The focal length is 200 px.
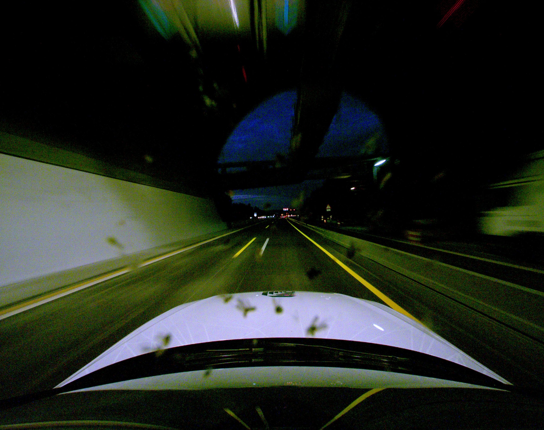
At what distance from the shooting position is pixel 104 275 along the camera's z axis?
533 centimetres

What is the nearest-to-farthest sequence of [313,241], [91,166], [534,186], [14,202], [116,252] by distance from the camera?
[14,202] → [534,186] → [91,166] → [116,252] → [313,241]

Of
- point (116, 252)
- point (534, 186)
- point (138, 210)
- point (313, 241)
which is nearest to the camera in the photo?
point (534, 186)

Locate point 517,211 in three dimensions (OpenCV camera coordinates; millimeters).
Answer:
(7132, -65, 6011)

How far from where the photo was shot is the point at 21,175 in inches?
198

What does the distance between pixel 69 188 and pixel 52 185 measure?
19.2 inches

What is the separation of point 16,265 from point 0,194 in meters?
1.66

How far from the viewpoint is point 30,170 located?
514 cm

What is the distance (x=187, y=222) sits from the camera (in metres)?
14.2

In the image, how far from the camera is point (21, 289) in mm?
4349

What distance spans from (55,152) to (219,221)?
16240 millimetres

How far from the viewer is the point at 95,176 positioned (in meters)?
6.92

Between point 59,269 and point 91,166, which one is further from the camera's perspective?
point 91,166

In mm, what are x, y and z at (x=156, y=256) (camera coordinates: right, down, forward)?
(-4559, 1623, 7768)

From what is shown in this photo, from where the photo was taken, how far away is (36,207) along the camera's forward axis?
5.41 m

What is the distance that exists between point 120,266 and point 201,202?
1088 cm

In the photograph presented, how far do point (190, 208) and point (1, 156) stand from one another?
398 inches

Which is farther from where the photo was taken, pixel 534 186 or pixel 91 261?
pixel 91 261

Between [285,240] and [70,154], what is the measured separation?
9510 mm

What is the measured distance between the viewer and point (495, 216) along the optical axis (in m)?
6.64

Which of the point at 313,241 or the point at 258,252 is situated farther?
the point at 313,241

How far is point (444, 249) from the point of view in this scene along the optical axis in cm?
798

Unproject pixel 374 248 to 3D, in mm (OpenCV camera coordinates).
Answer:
(3138, 1101, 6491)
